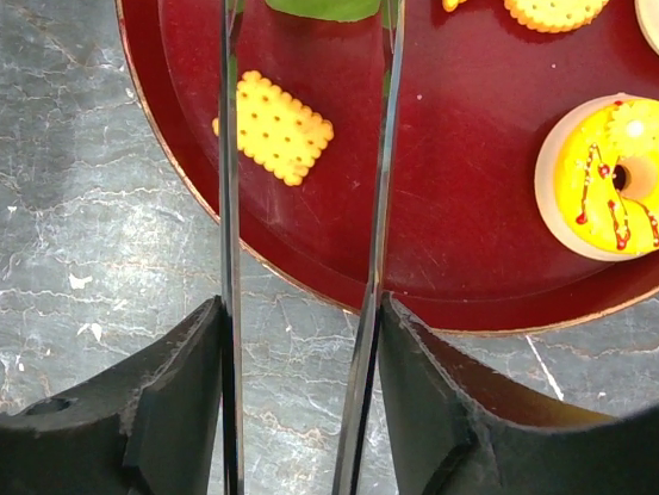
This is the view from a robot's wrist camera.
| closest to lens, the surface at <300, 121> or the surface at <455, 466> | surface at <455, 466> |
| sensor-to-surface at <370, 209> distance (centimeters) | 24 |
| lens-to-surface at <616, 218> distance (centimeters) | 21 |
